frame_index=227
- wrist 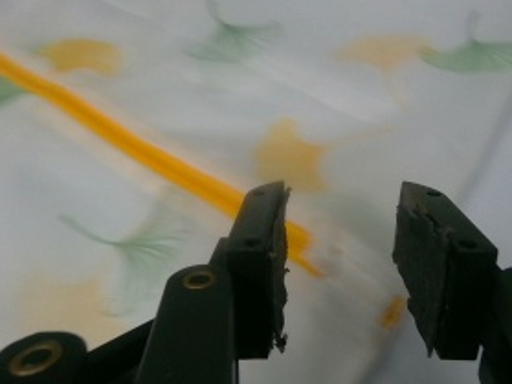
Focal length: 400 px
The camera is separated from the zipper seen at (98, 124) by 21.7 centimeters.
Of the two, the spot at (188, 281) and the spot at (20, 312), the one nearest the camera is the spot at (188, 281).
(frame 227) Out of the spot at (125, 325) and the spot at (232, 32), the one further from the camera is the spot at (232, 32).
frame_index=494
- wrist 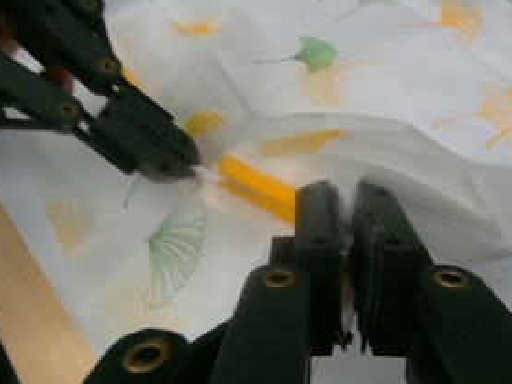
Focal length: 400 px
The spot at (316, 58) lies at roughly 30.4 centimeters from the camera.
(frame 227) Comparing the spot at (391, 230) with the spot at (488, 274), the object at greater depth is the spot at (391, 230).
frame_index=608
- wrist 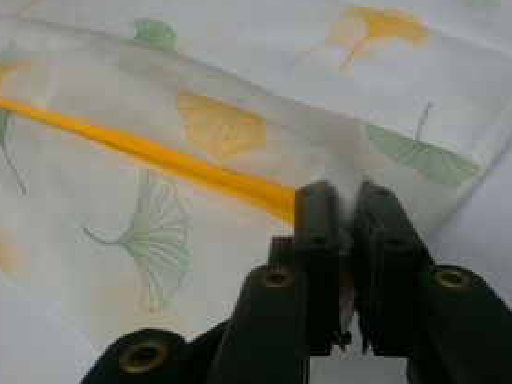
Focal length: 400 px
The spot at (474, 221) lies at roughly 17.2 centimeters from the camera.
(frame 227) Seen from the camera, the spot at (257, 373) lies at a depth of 14.2 centimeters.
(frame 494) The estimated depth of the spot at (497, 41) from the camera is 27.4 centimeters.
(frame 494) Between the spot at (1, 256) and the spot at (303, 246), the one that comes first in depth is the spot at (303, 246).
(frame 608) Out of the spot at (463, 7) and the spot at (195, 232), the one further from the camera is the spot at (463, 7).
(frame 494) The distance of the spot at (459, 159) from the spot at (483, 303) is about 18.1 centimeters.
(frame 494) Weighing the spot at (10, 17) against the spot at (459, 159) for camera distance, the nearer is the spot at (10, 17).
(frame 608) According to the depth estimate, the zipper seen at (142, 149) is 18.5 centimeters from the camera.
